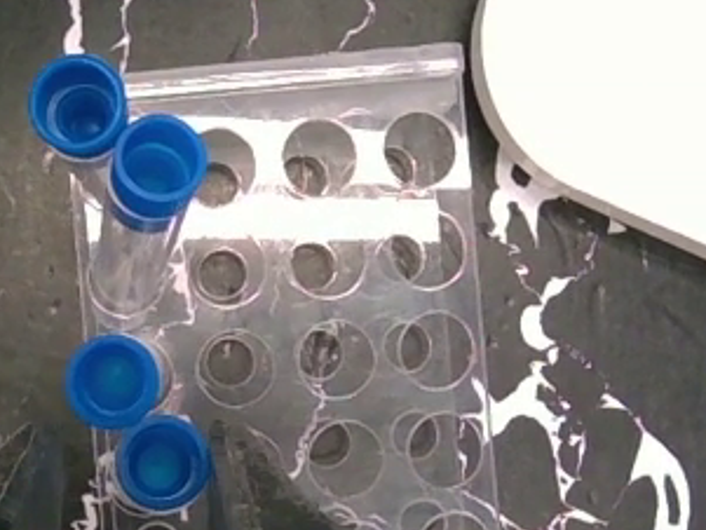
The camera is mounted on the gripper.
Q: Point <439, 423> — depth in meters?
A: 0.228 m
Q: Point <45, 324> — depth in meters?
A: 0.215 m
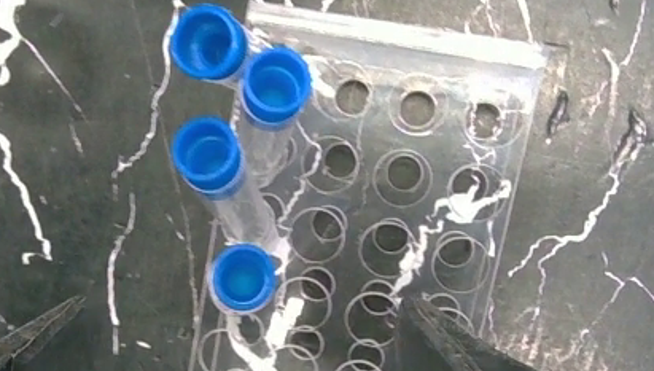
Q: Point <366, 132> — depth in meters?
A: 0.211 m
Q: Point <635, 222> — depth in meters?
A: 0.204 m
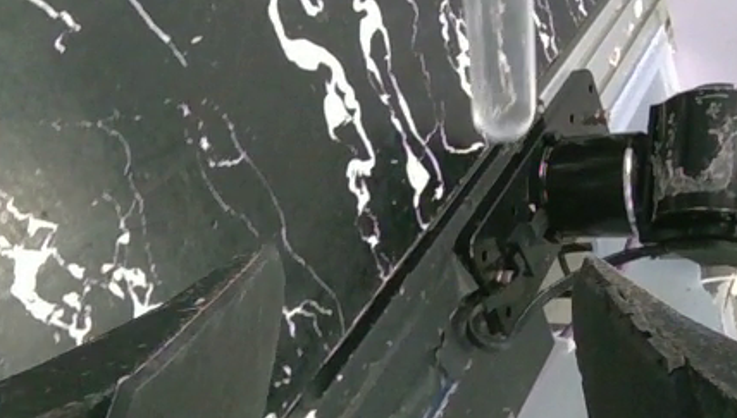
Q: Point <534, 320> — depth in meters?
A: 0.442 m
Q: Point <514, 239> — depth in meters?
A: 0.412 m
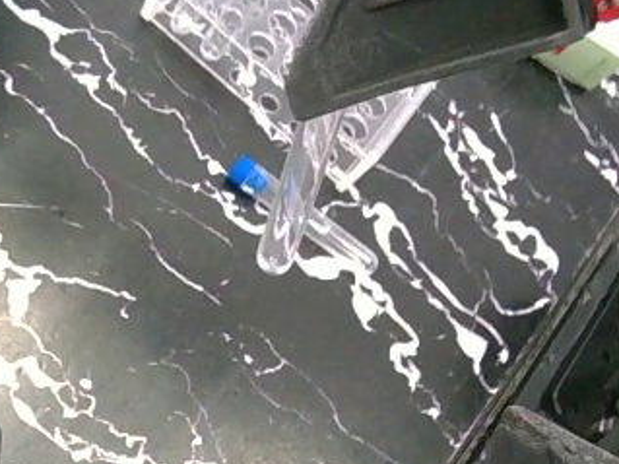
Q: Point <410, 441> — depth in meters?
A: 0.387 m
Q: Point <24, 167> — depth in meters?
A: 0.356 m
